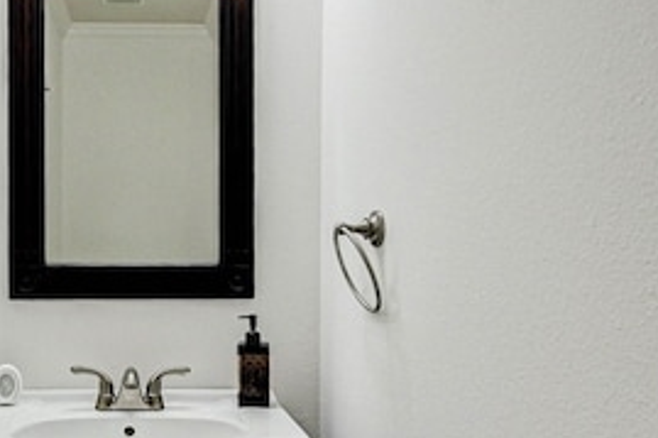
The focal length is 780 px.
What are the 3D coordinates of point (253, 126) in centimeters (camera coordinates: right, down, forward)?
(-17, -21, 174)

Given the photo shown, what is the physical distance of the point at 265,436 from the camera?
1.39m

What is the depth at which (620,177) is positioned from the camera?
68 centimetres

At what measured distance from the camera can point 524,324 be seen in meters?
0.84

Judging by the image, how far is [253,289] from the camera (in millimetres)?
1735

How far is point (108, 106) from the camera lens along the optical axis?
1666mm

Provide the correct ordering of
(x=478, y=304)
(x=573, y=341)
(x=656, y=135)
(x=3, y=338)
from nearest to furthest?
(x=656, y=135) → (x=573, y=341) → (x=478, y=304) → (x=3, y=338)

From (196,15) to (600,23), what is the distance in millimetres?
1172

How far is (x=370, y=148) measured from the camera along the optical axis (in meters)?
1.39

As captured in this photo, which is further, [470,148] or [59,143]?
[59,143]

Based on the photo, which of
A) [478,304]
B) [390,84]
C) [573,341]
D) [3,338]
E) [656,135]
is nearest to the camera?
[656,135]

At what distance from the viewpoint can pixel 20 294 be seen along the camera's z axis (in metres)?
1.62

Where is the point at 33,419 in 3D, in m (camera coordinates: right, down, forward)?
(-0.58, 0.40, 1.47)

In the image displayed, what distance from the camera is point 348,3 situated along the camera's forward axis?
5.08 ft

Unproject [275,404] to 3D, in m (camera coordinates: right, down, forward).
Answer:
(-0.12, 0.40, 1.67)

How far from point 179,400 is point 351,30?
2.77 feet

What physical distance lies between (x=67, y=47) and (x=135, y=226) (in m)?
0.42

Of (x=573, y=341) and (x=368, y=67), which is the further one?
(x=368, y=67)

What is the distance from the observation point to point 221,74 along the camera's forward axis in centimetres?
172

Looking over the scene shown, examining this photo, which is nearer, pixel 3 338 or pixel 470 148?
pixel 470 148

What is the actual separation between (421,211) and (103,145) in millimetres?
835

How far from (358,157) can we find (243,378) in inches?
20.8

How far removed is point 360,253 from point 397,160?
0.22m
